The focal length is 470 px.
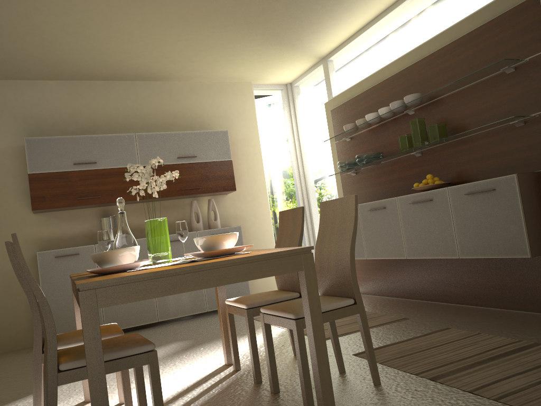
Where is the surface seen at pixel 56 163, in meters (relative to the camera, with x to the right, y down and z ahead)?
(-2.33, -0.43, 5.09)

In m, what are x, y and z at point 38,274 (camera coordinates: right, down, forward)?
(-2.57, 0.80, 5.21)

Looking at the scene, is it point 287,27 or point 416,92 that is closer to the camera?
point 416,92

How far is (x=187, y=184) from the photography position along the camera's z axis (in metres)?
5.66

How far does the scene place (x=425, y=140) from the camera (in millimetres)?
4150

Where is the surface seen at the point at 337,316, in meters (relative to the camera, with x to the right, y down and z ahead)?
(0.34, 0.58, 2.40)

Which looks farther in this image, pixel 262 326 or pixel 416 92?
pixel 416 92

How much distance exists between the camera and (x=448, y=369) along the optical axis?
2552 mm

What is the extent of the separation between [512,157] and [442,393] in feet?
6.83

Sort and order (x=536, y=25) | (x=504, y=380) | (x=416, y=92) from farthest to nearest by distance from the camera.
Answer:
(x=416, y=92)
(x=536, y=25)
(x=504, y=380)

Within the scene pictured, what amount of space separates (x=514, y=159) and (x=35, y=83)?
5043mm

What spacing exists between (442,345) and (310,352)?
4.33ft

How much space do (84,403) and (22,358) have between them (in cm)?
215

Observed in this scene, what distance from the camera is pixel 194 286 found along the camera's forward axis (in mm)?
1886

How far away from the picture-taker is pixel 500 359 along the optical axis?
8.53 ft

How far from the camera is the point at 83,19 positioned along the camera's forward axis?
165 inches

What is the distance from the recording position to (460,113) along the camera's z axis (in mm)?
3957

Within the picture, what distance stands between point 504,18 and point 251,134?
360 cm

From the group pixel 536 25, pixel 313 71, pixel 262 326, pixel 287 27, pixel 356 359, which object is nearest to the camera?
pixel 262 326

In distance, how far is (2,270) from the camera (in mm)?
5072

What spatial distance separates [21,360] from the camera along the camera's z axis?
449cm

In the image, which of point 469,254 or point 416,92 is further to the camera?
point 416,92

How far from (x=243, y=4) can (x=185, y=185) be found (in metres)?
2.23
